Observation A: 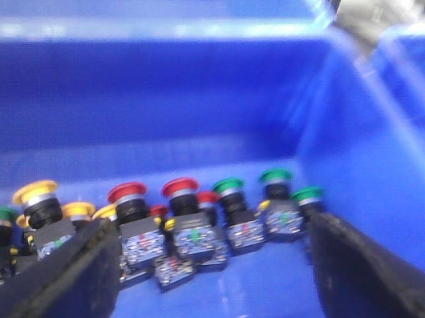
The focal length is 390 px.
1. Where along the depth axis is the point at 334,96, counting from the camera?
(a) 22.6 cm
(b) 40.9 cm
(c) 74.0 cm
b
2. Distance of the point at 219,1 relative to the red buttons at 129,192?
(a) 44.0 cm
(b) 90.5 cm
a
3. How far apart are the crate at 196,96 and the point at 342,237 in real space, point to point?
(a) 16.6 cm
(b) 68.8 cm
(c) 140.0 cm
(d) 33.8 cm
d
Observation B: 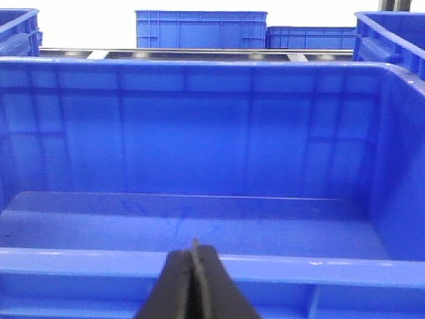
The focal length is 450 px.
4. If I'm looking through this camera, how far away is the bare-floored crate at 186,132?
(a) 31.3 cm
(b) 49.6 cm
b
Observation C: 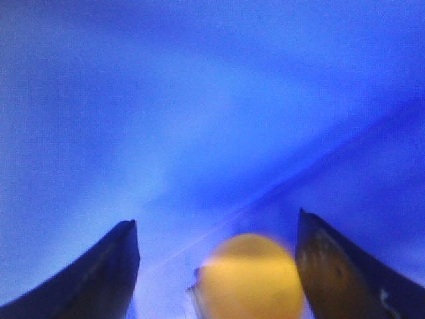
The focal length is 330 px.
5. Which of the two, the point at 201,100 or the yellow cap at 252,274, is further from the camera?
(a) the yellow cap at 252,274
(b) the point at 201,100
a
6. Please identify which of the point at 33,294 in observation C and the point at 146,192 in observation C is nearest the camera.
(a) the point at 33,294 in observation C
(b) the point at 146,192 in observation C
a
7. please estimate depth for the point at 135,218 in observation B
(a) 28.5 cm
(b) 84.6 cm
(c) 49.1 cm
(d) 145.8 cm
c
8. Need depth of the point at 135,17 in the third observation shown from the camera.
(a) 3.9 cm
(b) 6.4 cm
b
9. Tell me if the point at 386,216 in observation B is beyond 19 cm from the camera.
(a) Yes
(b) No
a
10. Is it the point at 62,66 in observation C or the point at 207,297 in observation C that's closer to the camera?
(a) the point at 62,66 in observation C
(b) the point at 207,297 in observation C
a
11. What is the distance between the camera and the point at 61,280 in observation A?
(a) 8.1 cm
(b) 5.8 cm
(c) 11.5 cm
a
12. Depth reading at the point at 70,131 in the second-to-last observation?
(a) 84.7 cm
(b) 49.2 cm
b
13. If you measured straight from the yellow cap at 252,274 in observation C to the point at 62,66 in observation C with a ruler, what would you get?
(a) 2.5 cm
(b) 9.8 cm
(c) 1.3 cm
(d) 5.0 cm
b
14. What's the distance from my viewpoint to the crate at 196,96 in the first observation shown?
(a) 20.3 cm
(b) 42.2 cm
b
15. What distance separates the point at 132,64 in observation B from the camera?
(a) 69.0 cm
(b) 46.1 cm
b
